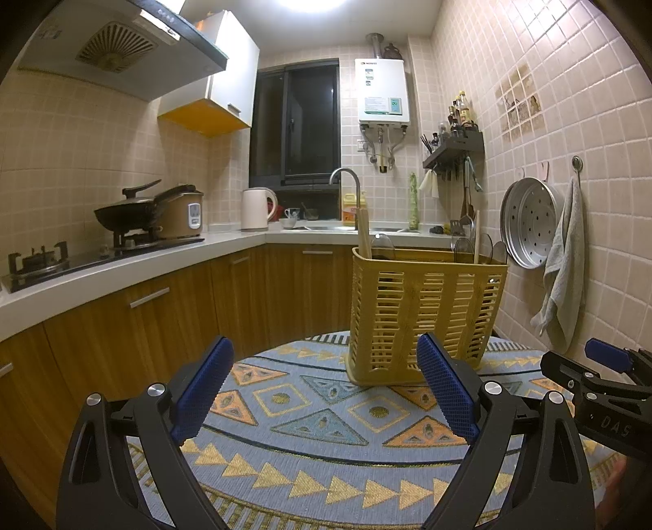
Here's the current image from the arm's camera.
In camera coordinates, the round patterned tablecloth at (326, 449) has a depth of 7 inches.
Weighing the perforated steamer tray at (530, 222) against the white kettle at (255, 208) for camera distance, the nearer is the perforated steamer tray.
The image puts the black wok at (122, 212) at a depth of 24 inches.
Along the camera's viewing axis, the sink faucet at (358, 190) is 57 inches out.
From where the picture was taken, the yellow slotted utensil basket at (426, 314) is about 10 inches away.
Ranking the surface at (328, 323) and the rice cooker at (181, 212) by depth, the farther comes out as the surface at (328, 323).
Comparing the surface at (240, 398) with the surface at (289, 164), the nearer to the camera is the surface at (240, 398).
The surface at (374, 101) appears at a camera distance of 53 inches.
